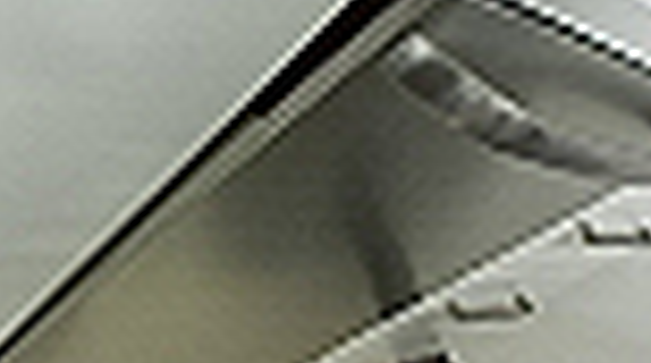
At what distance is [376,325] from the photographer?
115.2 centimetres

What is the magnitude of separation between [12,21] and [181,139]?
0.16m

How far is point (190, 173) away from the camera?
510mm

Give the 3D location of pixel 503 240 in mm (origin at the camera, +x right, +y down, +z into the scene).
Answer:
(210, 71, 989)

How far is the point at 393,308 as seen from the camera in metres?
1.08

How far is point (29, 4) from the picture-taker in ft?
1.05

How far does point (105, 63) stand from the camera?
37.7cm

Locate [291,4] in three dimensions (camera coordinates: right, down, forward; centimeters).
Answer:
(-1.8, -9.2, 39.9)

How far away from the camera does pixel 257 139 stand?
484mm

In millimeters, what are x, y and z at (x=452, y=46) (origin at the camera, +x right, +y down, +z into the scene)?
(71, -78, 458)

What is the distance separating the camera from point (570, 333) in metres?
1.49

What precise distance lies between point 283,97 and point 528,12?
14.9 cm

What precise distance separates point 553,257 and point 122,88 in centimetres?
92.9

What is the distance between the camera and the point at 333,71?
446 millimetres

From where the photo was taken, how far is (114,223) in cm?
54.2
